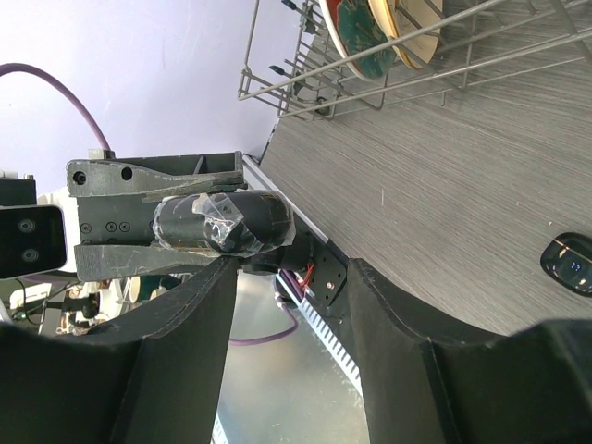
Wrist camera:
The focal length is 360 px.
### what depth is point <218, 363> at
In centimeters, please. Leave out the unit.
11.6

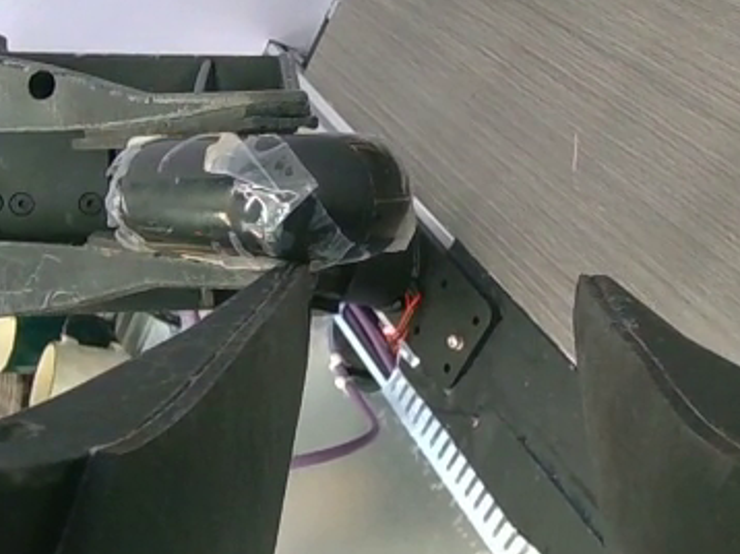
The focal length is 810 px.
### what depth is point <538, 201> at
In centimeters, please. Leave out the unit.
50.3

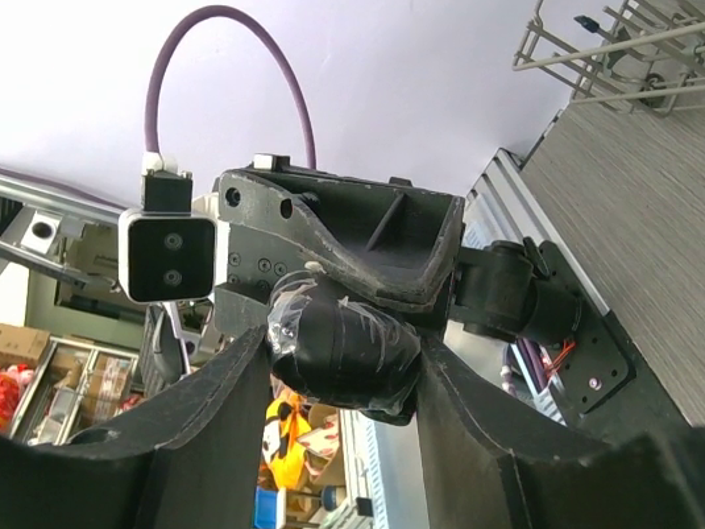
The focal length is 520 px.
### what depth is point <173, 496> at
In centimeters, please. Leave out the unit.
6.6

